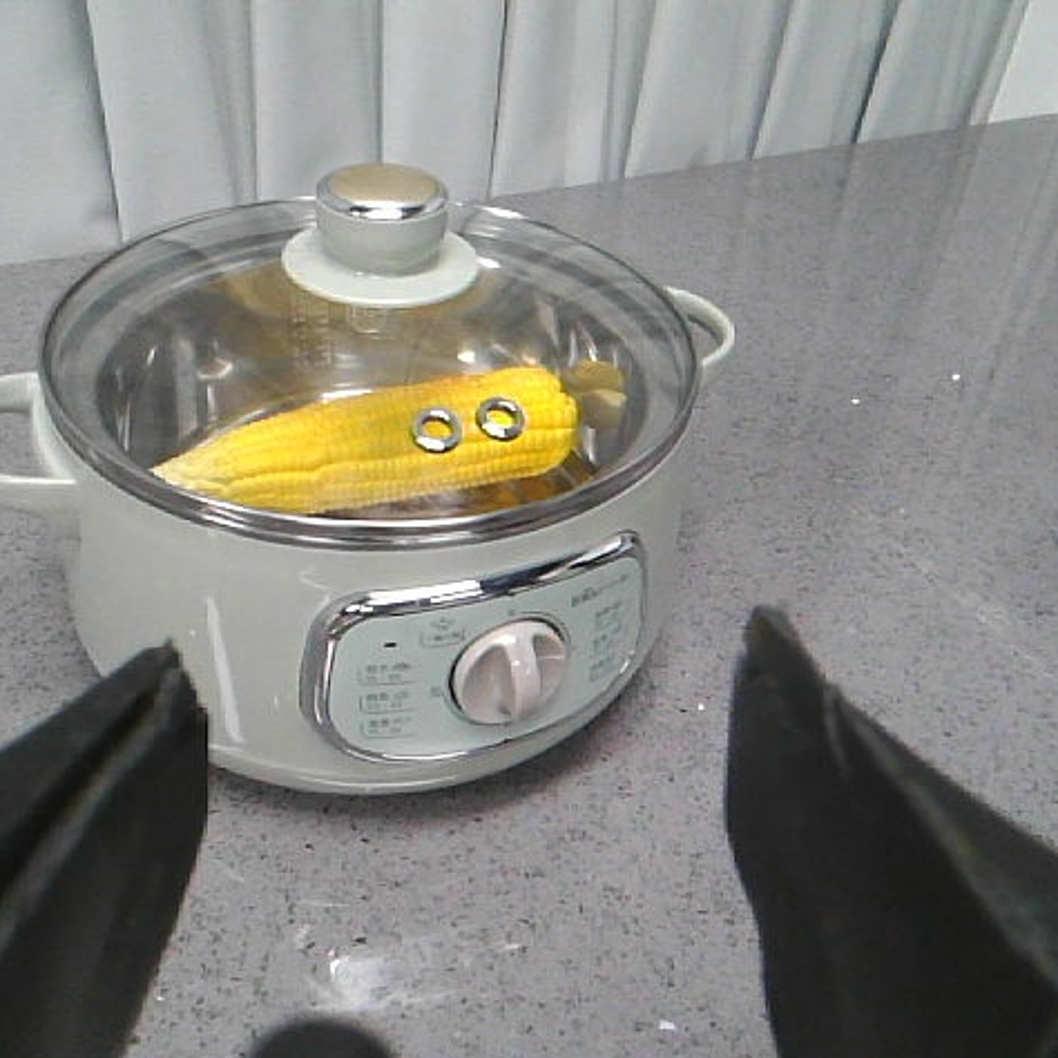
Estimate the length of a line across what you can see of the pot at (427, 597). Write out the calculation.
Physical span ≈ 24.2 cm
Opposite edges: (45, 340), (662, 623)
Span in the image = √((662 − 45)² + (623 − 340)²) = 679 px
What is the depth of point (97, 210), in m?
0.725
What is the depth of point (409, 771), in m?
0.369
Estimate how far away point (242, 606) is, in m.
0.332
